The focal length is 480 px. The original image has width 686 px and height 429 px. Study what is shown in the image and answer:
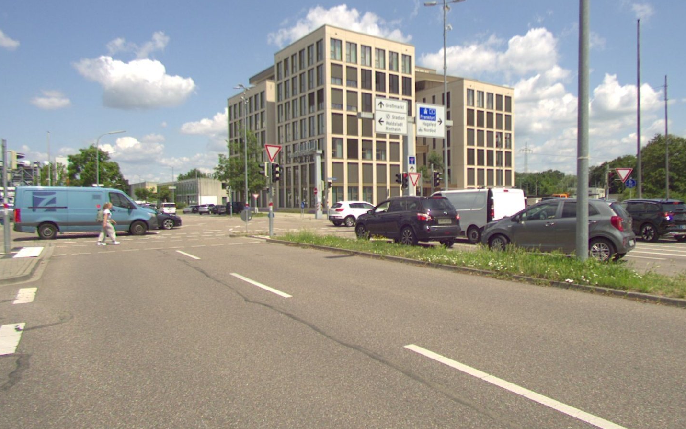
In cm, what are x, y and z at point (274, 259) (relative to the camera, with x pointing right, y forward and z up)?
(-186, 1329, -118)

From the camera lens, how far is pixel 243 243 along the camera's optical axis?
20729 millimetres

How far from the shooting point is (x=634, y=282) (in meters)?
7.04

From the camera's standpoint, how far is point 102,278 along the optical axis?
10.2 meters

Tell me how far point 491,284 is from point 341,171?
2500 inches

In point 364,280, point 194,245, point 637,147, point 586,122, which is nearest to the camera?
point 586,122

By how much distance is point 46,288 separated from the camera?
30.2ft

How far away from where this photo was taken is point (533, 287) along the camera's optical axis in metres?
7.54

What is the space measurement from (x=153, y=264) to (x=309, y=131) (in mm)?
63072

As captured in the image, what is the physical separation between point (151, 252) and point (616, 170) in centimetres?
2312

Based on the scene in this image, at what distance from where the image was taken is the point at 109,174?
54945 millimetres

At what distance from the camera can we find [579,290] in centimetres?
691

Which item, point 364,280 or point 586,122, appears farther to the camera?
point 364,280

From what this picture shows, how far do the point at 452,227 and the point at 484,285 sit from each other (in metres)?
6.68

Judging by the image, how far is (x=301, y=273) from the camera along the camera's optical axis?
10201mm

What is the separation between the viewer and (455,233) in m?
14.4

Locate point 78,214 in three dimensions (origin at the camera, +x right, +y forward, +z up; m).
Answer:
(-11.97, 22.47, 0.01)

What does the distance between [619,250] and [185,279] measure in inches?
365

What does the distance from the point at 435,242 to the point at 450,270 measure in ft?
16.5

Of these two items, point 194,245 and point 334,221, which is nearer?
point 194,245

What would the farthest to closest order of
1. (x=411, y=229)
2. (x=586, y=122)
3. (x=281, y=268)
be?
(x=411, y=229), (x=281, y=268), (x=586, y=122)

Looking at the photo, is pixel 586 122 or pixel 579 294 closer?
pixel 579 294

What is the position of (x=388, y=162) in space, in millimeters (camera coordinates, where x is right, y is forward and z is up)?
(7405, 75876, 8098)
